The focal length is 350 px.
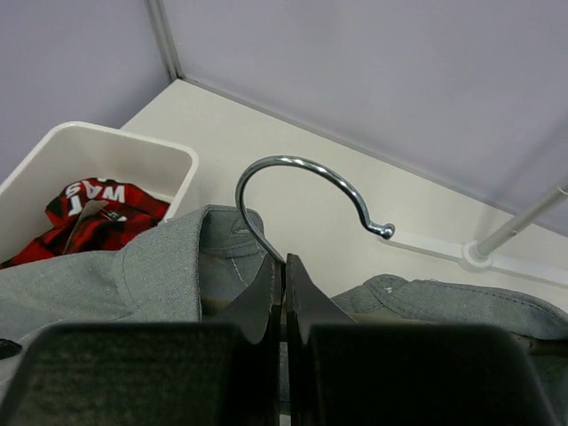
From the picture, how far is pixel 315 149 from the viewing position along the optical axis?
81.3 cm

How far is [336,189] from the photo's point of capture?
0.753 m

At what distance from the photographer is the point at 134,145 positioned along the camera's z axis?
0.616 meters

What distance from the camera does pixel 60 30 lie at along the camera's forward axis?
645mm

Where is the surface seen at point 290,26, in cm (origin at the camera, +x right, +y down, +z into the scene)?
(0.6, -37.3, 67.6)

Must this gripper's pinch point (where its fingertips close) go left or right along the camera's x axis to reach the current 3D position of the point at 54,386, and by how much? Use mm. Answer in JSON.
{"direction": "left", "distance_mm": 19}

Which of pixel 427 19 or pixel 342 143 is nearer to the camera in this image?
pixel 427 19

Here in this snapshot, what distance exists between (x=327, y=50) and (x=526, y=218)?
1.508ft

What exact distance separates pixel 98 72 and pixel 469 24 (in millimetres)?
730

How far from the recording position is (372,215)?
0.720 metres

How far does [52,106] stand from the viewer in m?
0.697

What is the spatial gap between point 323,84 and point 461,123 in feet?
0.951

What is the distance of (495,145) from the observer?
25.77 inches

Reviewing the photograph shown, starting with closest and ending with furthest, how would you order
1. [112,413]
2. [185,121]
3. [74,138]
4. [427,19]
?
1. [112,413]
2. [427,19]
3. [74,138]
4. [185,121]

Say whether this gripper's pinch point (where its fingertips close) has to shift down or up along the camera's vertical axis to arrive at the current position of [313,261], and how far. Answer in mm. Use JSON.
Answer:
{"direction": "down", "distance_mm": 65}

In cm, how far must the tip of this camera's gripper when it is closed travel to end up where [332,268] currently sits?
51.9

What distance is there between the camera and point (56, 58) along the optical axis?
2.167ft

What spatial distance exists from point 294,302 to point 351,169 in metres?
0.718

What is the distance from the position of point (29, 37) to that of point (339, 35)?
0.551 m

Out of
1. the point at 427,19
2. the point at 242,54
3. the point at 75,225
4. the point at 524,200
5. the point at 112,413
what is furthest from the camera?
the point at 242,54

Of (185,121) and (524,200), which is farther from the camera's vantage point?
(185,121)

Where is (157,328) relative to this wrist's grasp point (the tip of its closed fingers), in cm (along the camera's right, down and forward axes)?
(-1.1, -0.8, -11.5)

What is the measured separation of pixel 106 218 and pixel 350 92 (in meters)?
0.526

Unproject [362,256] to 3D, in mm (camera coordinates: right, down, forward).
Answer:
(144, 77, 669)

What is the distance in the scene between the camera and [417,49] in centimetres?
59.1

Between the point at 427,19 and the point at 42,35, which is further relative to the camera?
the point at 42,35

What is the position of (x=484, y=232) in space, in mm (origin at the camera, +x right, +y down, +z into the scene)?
(402, 33, 706)
